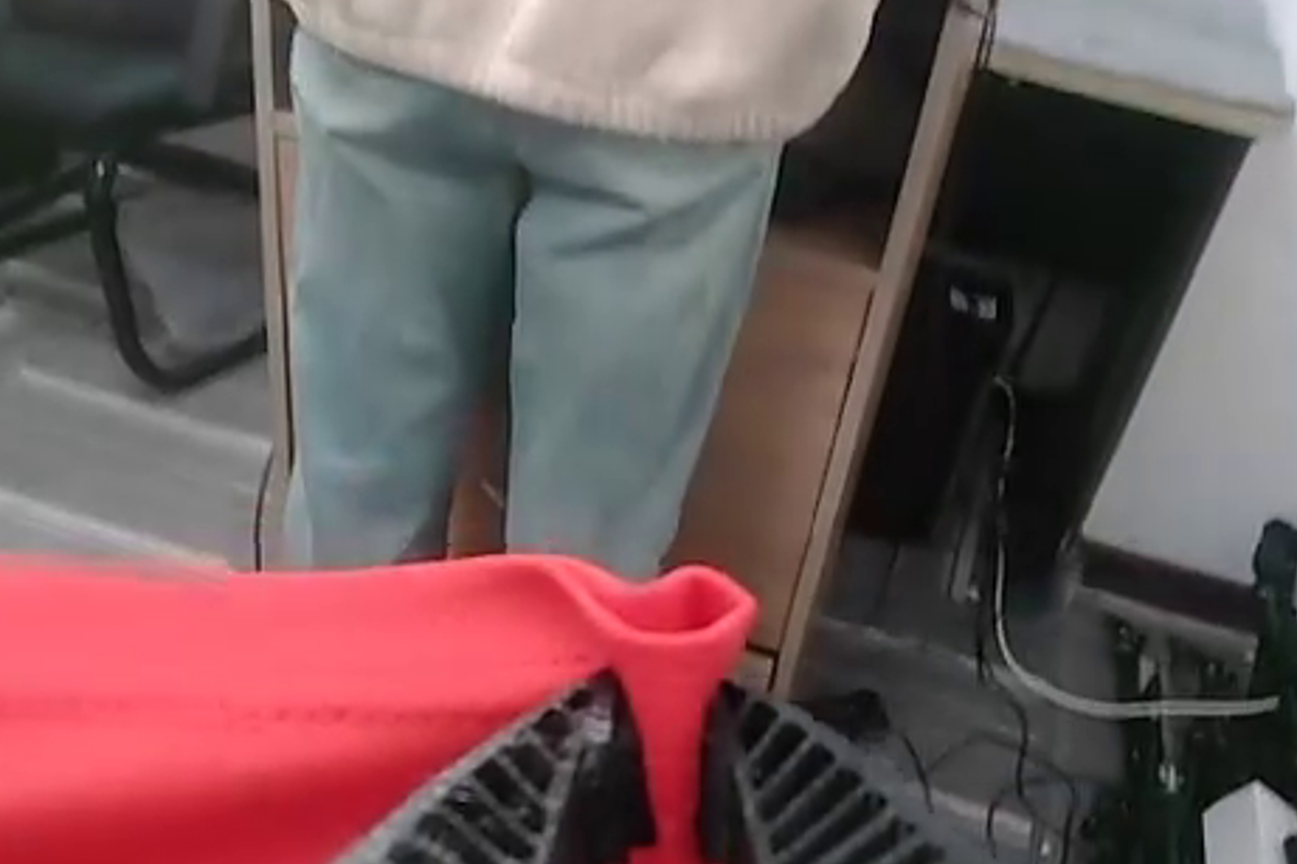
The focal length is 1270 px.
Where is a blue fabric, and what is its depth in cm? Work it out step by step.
Pixel: (471, 232)
Opposite edges: (293, 296), (716, 399)
Size in pixels = √((716 - 293)² + (399 - 296)²) = 435 px
Physical size ≈ 30.2 cm
Depth = focal length · physical size / size in pixels = 1270 · 30.2 / 435 = 88.2 cm
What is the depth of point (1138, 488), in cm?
159.9
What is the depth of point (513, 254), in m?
0.88
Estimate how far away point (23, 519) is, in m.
1.43
